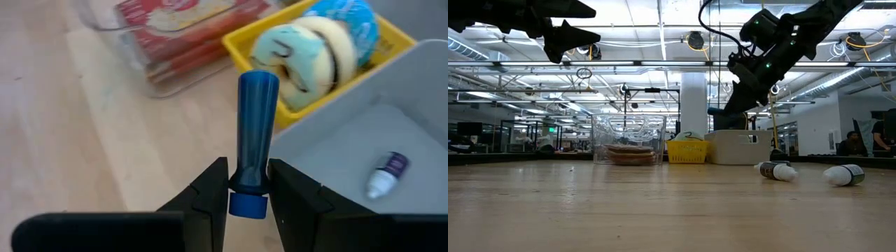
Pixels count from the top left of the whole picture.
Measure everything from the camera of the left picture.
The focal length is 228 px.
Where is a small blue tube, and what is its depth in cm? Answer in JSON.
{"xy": [256, 119], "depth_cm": 9.8}
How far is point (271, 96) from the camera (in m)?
0.101
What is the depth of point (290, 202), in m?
0.076
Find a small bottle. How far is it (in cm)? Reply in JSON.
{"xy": [387, 175], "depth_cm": 19.7}
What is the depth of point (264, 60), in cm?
21.1
